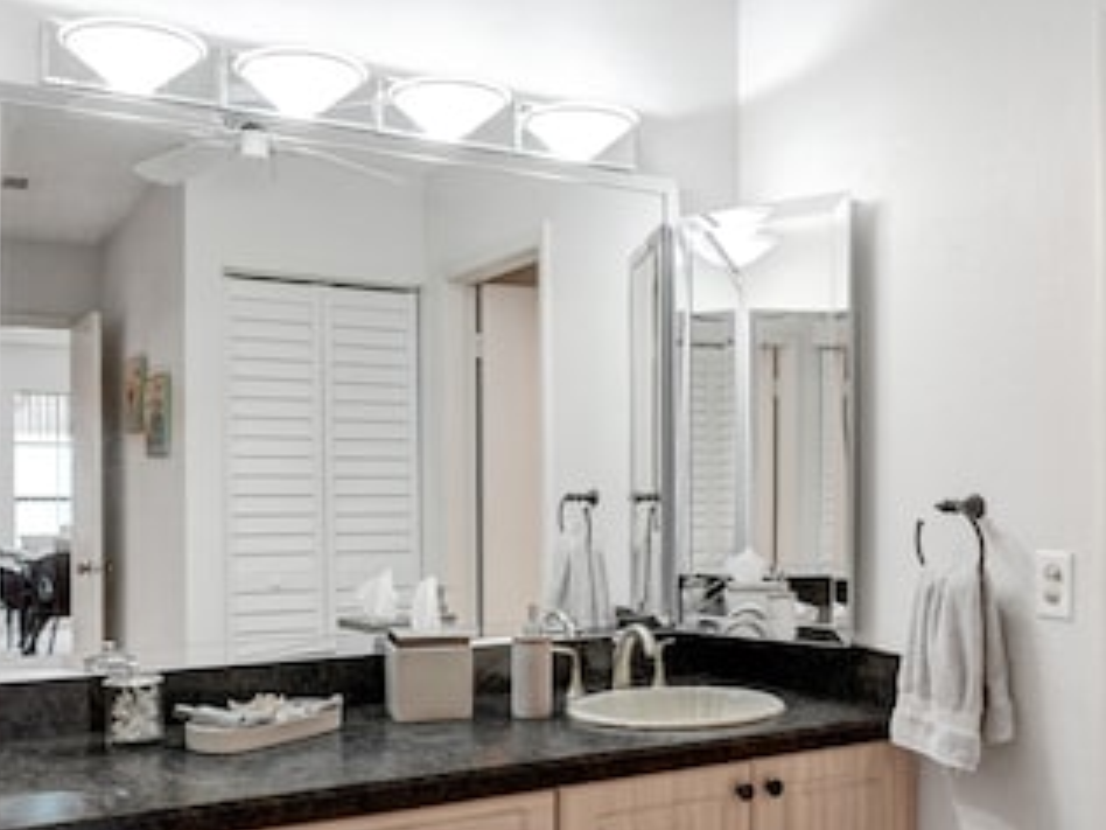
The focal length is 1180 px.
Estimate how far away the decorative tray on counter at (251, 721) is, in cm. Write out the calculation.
Edge pixels: (182, 733), (343, 713)
Actual span ≈ 27.5 cm
Span in the image = √((343 − 182)² + (733 − 713)²) = 162 px
Distance from the camera = focal length × actual span / span in the image = 1180 × 27.5 / 162 = 200.3 cm
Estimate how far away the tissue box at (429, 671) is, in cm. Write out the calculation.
Edge pixels: (429, 633), (429, 724)
Actual span ≈ 17.0 cm
Span in the image = 724 − 633 = 91 px
Distance from the camera = focal length × actual span / span in the image = 1180 × 17.0 / 91 = 220.4 cm
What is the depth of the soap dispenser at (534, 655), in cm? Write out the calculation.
Edge pixels: (532, 604), (532, 720)
Actual span ≈ 22.4 cm
Span in the image = 720 − 604 = 116 px
Distance from the camera = focal length × actual span / span in the image = 1180 × 22.4 / 116 = 227.9 cm
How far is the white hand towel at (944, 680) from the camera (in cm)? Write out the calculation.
Edge pixels: (956, 565), (956, 771)
Actual span ≈ 36.4 cm
Span in the image = 771 − 565 = 206 px
Distance from the camera = focal length × actual span / span in the image = 1180 × 36.4 / 206 = 208.5 cm
